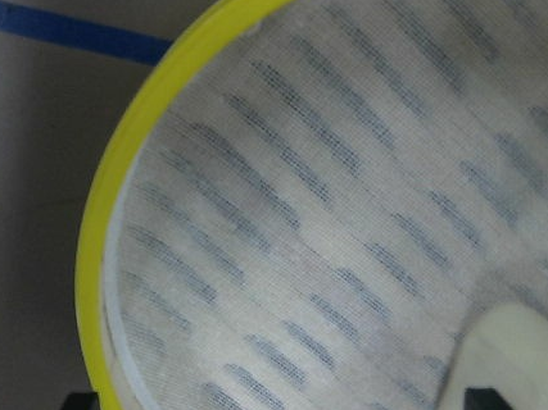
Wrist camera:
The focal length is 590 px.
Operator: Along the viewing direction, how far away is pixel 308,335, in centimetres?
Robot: About 22.3 cm
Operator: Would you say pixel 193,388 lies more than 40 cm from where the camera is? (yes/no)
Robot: No
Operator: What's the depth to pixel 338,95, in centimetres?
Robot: About 19.5 cm
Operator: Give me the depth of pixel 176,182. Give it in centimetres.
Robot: About 19.1 cm
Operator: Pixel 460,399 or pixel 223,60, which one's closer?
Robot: Pixel 223,60
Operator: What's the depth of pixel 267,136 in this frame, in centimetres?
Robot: About 19.6 cm
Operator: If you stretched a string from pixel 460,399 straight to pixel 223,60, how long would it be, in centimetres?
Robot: About 16.0 cm
